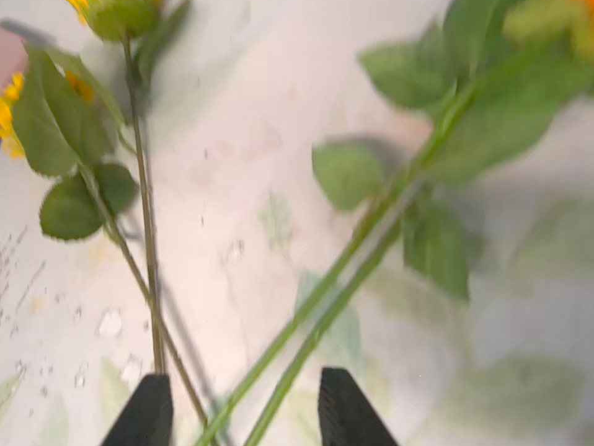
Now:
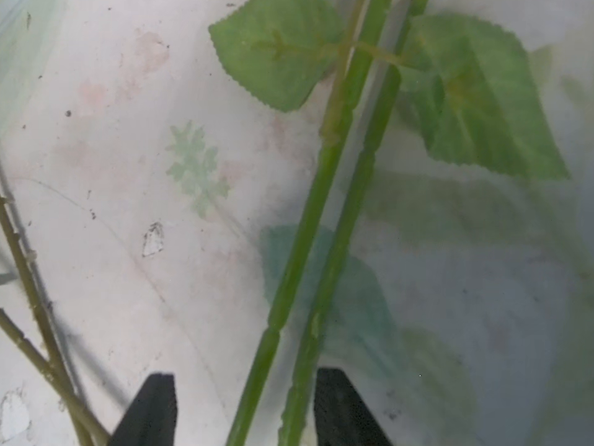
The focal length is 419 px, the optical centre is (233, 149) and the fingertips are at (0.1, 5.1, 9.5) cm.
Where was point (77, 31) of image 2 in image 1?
[227, 105]
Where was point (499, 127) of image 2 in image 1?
[445, 268]
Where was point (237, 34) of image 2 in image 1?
[327, 158]
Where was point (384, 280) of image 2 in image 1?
[363, 324]
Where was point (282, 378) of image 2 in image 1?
[286, 357]
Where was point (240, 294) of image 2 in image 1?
[278, 302]
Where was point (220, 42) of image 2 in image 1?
[316, 158]
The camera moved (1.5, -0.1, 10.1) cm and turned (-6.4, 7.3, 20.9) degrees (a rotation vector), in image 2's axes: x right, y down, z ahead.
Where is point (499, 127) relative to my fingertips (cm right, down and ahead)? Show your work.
Same point in image 1: (445, 268)
Lens distortion: small
Without the rotation = (445, 268) rotated by (6.4, -7.3, -20.9) degrees = (398, 147)
Parallax in x = 398 − 499 = -101 px
Pixels from centre = 398 − 233 = 165 px
Depth = (focal length × move right − pixels from centre × move ahead) ÷ parallax = (419 × 1.5 − 165 × 10.1) ÷ (-101) = (628.5 − 1666.5) ÷ (-101) = -1038 ÷ (-101) = 10.3 cm
Right of the camera = (x − centre x) × depth ÷ focal length = (499 − 233) × 10.3 ÷ 419 = 6.5 cm
Down from the camera = (y − centre y) × depth ÷ focal length = (127 − 149) × 10.3 ÷ 419 = -0.5 cm
Offset = (right, down, depth) − fingertips = (6.5, -0.5, 10.3) − (0.1, 5.1, 9.5) = (6.4, -5.6, 0.8) cm
Would the fingertips close on that exact spot? no
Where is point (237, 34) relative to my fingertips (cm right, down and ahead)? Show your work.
Same point in image 1: (327, 158)
Lens distortion: small, but non-square pixels can throw off triangulation
Depth by eye ≈ 14.5 cm
Right of the camera ≈ 0.1 cm
Down from the camera ≈ -3.7 cm
Offset = (right, down, depth) − fingertips = (0.1, -3.7, 14.5) − (0.1, 5.1, 9.5) = (0.0, -8.8, 5.0) cm
Would the fingertips close on that exact spot? no
